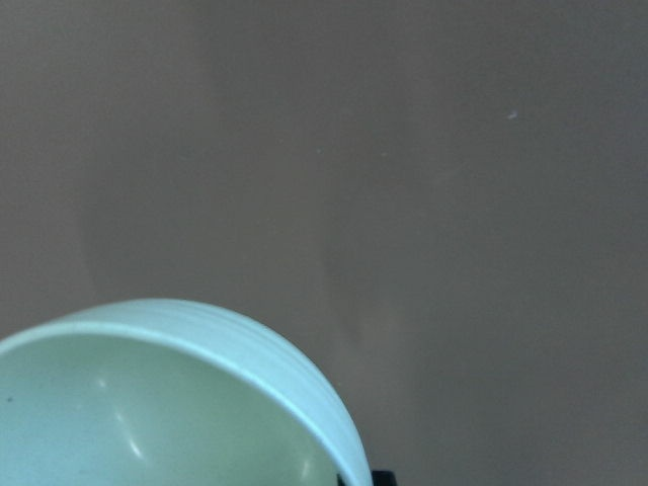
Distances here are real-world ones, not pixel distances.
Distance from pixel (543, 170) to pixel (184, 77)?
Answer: about 15.7 cm
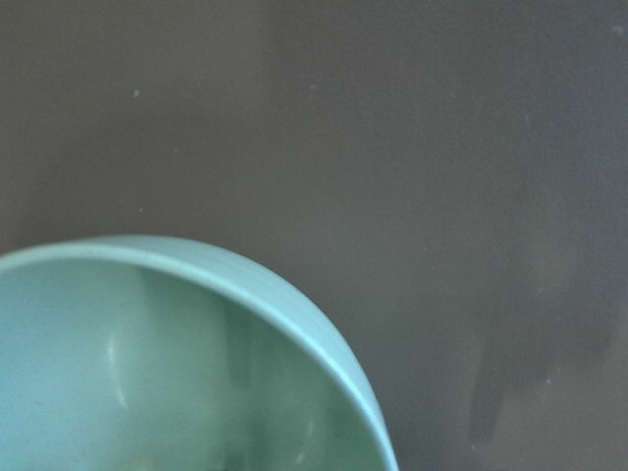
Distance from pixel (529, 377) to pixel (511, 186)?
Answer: about 6.4 cm
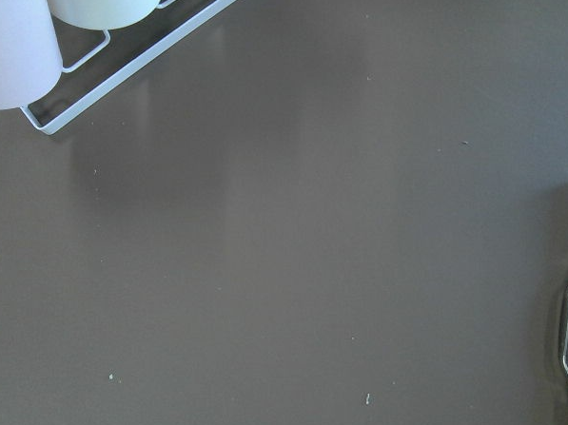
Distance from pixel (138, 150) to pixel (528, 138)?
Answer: about 30.3 cm
